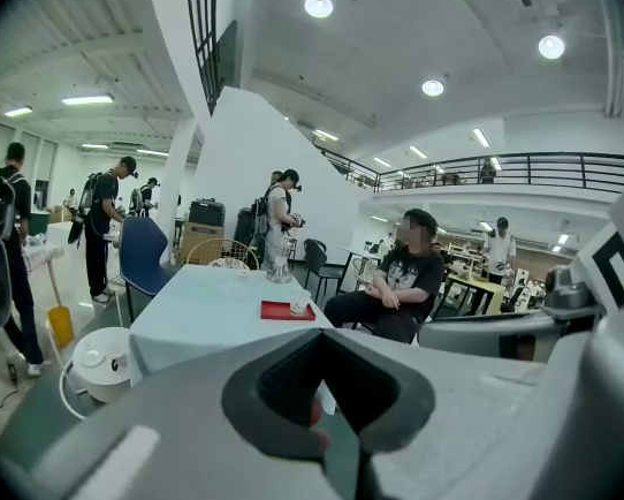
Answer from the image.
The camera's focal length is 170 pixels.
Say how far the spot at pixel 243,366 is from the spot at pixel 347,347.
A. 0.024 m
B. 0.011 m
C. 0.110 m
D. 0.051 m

D. 0.051 m

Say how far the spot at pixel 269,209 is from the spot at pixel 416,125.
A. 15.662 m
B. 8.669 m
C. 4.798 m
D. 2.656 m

C. 4.798 m

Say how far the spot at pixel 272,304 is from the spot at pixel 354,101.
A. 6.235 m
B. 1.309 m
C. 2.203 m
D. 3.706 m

A. 6.235 m

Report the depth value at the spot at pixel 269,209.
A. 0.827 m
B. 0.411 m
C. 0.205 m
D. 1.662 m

D. 1.662 m

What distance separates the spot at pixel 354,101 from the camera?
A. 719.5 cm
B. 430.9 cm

B. 430.9 cm

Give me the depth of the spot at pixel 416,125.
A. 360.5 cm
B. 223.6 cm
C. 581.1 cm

A. 360.5 cm

